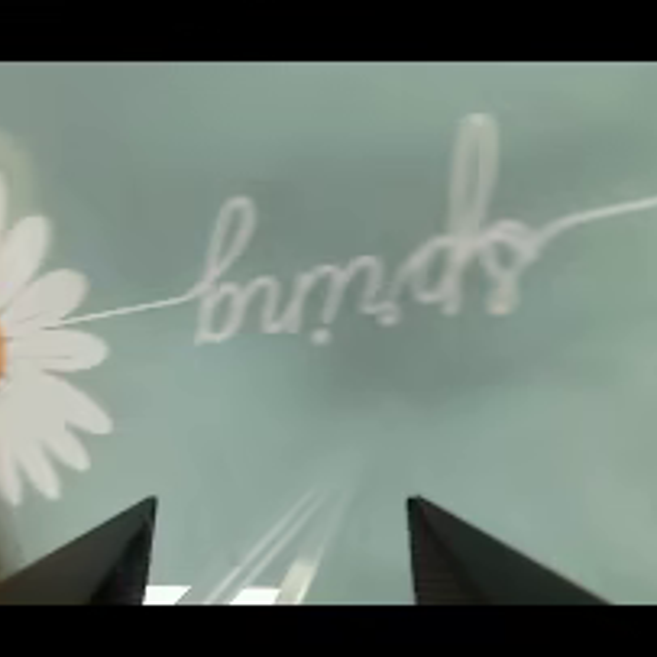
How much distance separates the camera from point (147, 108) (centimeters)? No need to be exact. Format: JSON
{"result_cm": 21}
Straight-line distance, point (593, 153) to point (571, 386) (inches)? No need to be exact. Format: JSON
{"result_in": 2}
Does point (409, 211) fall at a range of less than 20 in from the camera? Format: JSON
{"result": true}
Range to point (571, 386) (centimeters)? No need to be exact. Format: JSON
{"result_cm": 19}
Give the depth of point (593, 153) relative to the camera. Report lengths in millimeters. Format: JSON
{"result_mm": 172}
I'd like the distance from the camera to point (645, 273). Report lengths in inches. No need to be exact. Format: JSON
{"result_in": 7}
